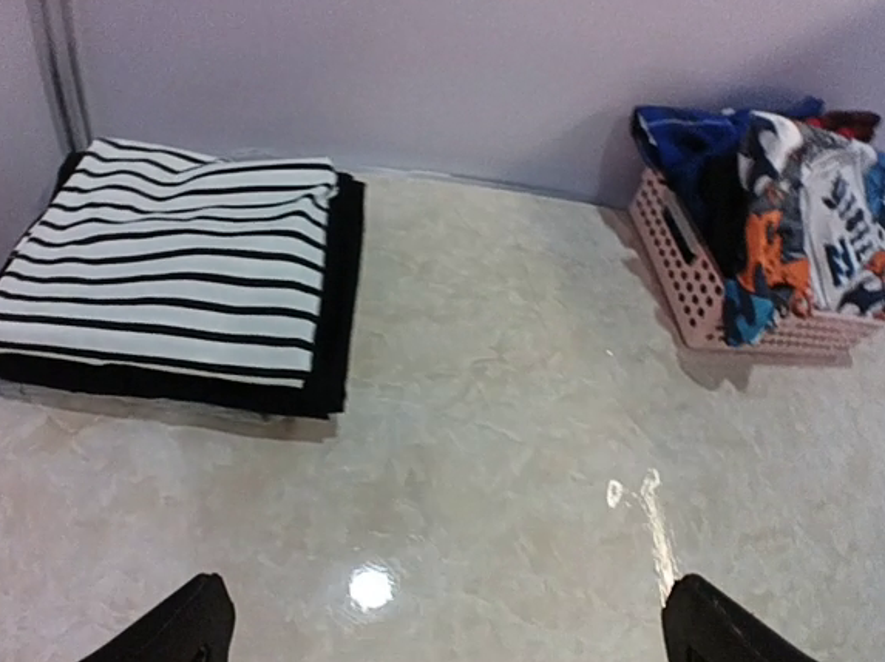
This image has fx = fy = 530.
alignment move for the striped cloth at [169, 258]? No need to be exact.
left 17 centimeters; up 1 centimeter
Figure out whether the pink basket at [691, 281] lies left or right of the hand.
right
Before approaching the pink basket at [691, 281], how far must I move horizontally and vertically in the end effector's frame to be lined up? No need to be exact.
right 22 centimeters; down 5 centimeters
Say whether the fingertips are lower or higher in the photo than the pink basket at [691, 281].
lower
